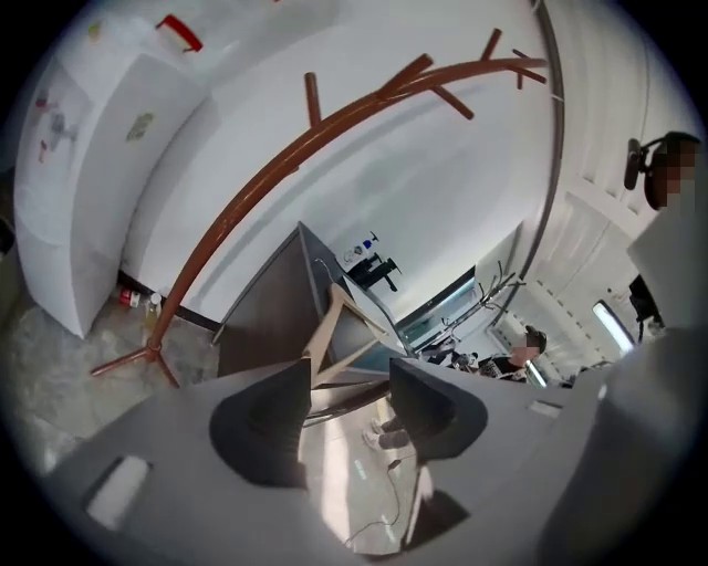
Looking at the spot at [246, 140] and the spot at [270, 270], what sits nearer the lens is the spot at [246, 140].
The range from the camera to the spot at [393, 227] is 675 mm.
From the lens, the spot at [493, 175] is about 646 mm away.
